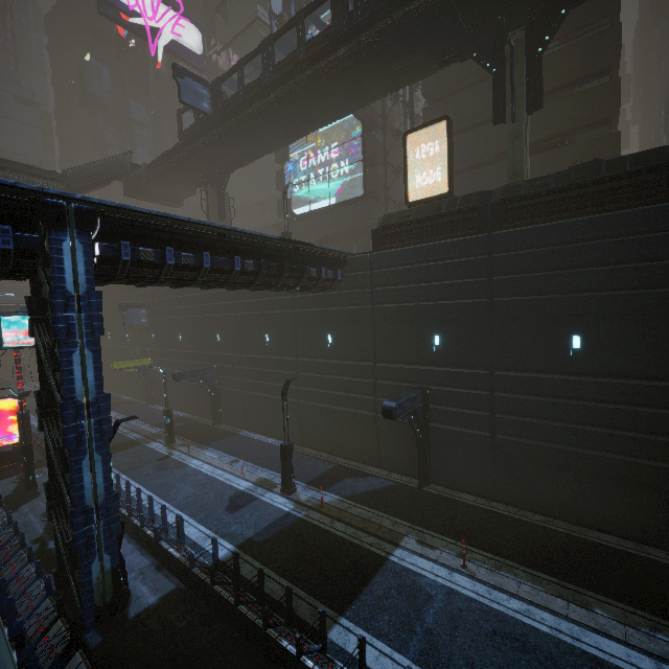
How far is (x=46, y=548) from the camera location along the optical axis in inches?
520

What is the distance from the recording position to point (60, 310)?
8.88 metres

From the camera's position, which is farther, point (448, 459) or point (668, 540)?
point (448, 459)

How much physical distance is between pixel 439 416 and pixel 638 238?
10.2 m

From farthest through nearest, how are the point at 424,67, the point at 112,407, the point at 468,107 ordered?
the point at 112,407 → the point at 468,107 → the point at 424,67

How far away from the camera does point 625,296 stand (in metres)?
11.8

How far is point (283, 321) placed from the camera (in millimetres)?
22438

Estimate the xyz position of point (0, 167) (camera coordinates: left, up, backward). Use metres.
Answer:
(25.51, 12.73, -25.55)

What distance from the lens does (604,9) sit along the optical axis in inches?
787

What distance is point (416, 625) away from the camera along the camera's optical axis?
9.31 m

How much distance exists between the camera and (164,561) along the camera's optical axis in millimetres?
11906

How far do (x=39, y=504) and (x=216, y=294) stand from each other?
53.9ft

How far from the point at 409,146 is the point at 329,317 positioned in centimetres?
1033

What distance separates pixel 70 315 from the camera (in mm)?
9094

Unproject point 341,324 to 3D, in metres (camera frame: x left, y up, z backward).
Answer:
(-0.40, 0.59, -19.78)

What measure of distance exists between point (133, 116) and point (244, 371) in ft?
199

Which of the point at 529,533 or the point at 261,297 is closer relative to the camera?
the point at 529,533

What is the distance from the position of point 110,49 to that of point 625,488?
100739 mm

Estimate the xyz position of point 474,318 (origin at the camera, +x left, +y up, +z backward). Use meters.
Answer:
(-6.27, 0.73, -15.02)

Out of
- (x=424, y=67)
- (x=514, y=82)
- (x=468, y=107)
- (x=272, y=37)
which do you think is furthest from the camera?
(x=468, y=107)

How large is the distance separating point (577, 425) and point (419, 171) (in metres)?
33.5

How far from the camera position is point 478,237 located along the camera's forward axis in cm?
1459

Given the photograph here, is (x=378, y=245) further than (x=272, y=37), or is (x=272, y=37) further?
(x=272, y=37)
